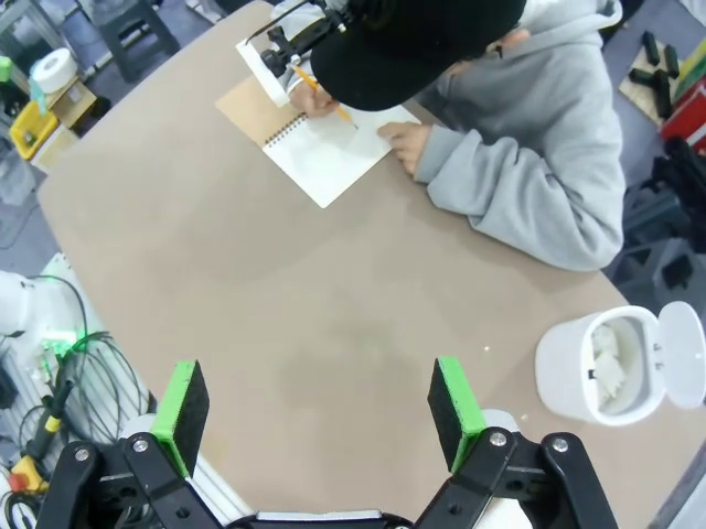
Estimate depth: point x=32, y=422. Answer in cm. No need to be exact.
Somewhere near 64 cm.
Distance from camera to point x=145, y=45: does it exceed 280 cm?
no
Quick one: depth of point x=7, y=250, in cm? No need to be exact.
It's about 152 cm away.
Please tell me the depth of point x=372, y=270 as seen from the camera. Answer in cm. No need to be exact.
Looks like 54 cm.
